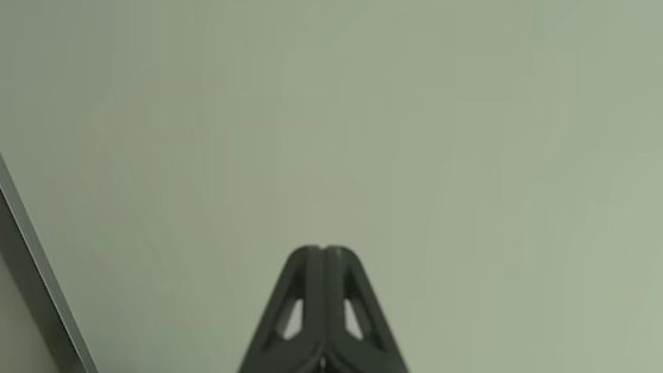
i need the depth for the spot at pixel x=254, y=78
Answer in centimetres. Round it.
58 cm
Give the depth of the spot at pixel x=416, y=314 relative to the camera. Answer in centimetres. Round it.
74 cm
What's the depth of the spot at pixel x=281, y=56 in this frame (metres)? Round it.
0.57 m
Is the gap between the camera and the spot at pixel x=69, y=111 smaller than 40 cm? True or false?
False
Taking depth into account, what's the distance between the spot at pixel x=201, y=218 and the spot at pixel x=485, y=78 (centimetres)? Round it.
35 cm
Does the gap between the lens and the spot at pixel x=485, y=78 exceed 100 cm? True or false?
False
